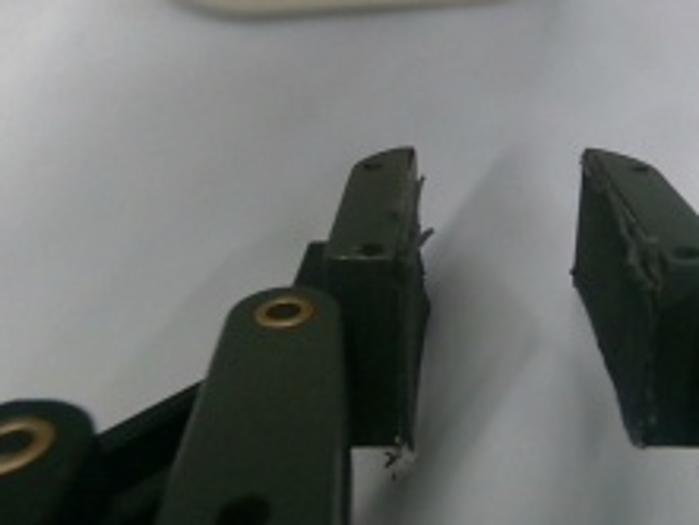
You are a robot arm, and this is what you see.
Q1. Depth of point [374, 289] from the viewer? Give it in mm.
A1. In camera coordinates, point [374, 289] has a depth of 78 millimetres.

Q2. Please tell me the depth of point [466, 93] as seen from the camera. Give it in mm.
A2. The camera is separated from point [466, 93] by 138 millimetres.

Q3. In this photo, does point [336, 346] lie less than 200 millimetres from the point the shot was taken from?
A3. yes

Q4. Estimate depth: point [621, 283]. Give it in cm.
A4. Seen from the camera, point [621, 283] lies at a depth of 8.4 centimetres.

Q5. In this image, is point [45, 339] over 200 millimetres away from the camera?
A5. no

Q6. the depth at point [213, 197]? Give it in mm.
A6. The distance between the lens and point [213, 197] is 132 millimetres.

